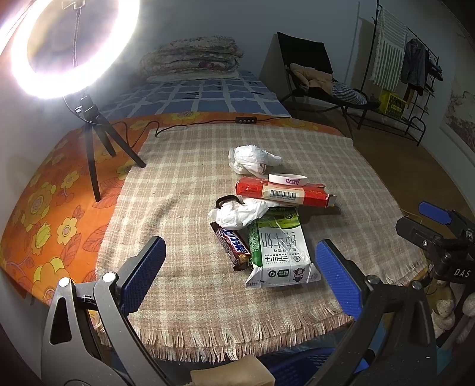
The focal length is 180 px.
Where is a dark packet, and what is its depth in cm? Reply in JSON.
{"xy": [234, 247], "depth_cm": 23.1}
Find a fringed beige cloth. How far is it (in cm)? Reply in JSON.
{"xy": [196, 312], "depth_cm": 18.3}
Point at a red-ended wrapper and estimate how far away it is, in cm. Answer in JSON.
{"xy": [312, 194], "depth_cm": 24.0}
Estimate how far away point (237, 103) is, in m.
0.739
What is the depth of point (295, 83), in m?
1.161
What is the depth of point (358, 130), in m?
1.438
